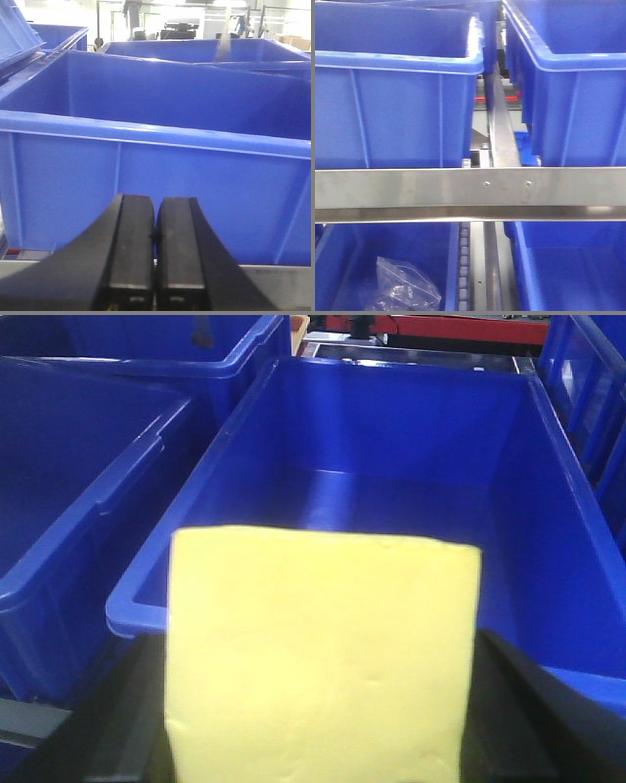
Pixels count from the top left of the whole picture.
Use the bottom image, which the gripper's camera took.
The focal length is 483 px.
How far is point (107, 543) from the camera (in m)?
0.429
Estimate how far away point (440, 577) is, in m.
0.083
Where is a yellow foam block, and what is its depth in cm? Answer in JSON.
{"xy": [317, 658], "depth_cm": 8.4}
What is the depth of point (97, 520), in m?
0.407
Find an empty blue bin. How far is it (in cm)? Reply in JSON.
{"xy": [411, 462], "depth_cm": 71.0}
